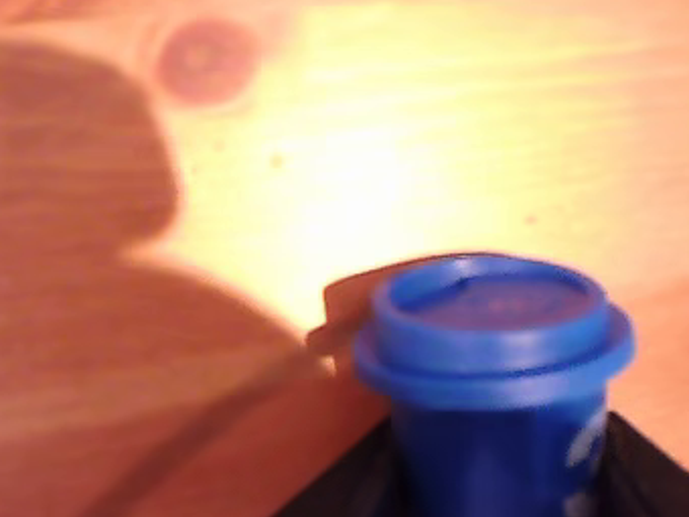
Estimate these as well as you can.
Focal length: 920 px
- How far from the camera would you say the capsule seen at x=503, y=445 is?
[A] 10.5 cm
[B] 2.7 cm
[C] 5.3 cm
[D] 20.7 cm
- [A]
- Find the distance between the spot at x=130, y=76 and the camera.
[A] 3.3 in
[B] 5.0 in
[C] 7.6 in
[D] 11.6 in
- [B]
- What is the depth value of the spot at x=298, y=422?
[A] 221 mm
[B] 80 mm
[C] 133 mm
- [C]
